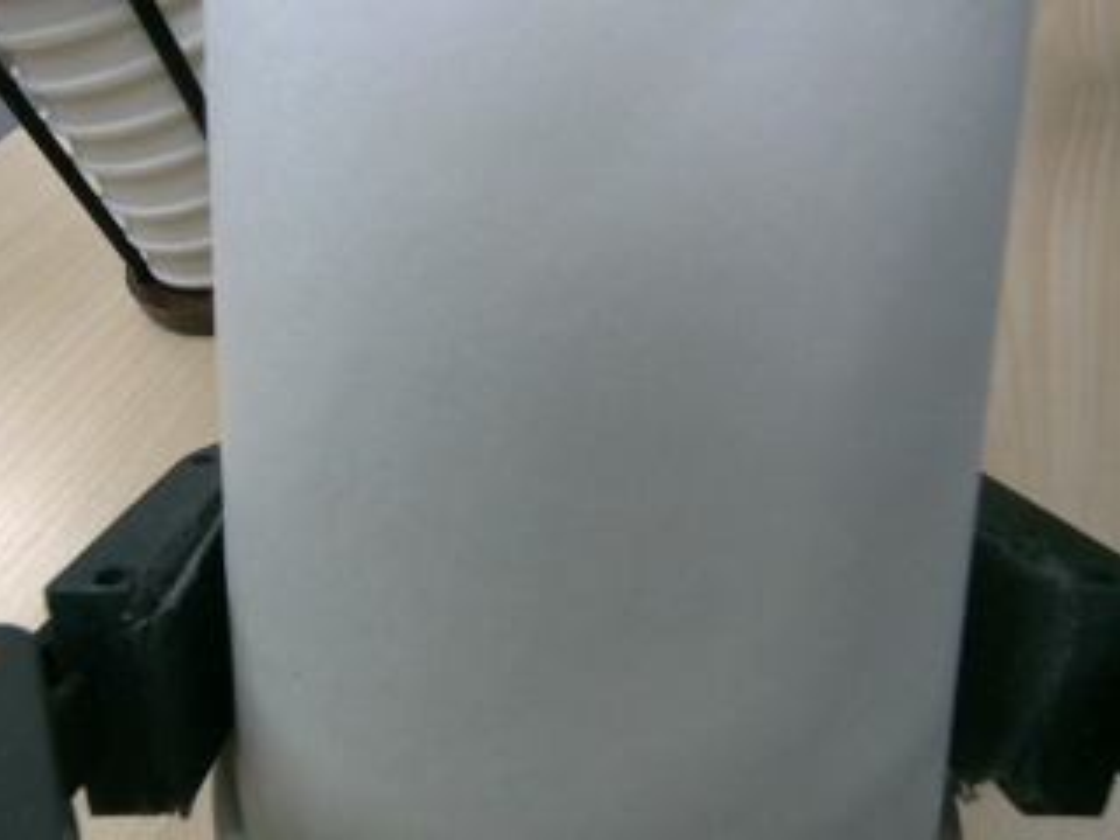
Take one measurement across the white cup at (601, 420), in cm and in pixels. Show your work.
Physical size ≈ 6.4 cm
Edges: (222, 420), (981, 420)
Apparent size = 981 - 222 = 759 px
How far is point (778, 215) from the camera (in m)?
0.051
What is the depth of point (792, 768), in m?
0.061
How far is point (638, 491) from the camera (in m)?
0.054
